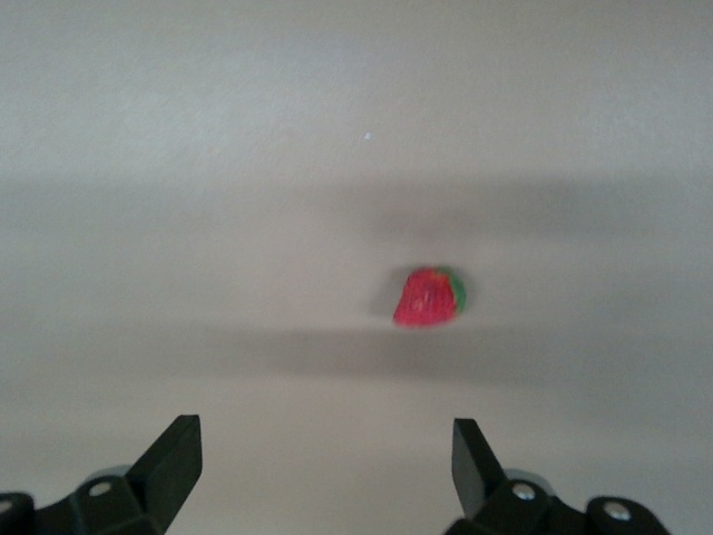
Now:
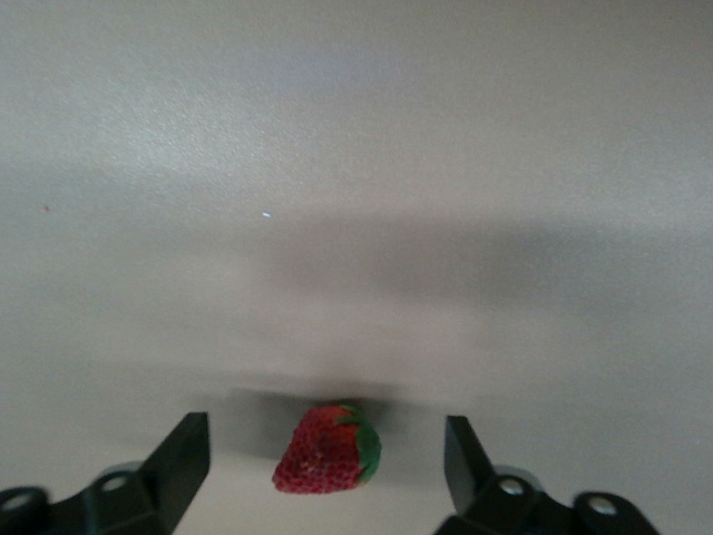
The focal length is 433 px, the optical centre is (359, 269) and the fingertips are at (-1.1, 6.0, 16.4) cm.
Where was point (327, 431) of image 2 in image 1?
[428, 281]
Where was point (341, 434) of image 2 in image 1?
[438, 283]
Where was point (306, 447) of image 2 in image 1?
[415, 292]
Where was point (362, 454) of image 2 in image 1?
[455, 293]
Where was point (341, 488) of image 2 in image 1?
[442, 319]
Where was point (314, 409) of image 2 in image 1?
[417, 271]
